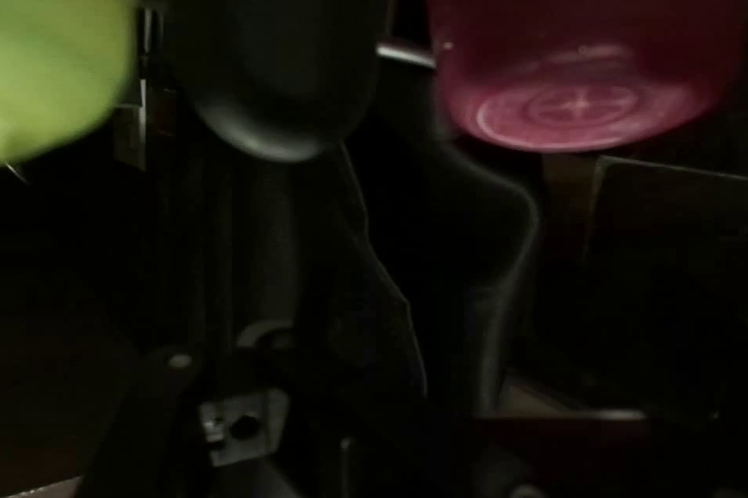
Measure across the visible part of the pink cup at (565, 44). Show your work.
Actual span ~ 5.7 cm
Edges: (432, 44), (743, 44)
Apparent span = 743 - 432 = 311 px
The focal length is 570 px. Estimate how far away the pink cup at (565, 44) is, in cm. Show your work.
Distance from the camera = focal length * actual span / apparent span = 570 * 5.7 / 311 = 10.4 cm
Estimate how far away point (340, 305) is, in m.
0.267
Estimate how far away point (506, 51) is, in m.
0.102
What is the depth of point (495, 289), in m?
0.239
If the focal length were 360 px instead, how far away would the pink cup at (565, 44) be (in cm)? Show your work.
Distance from the camera = focal length * actual span / apparent span = 360 * 5.7 / 311 = 6.6 cm
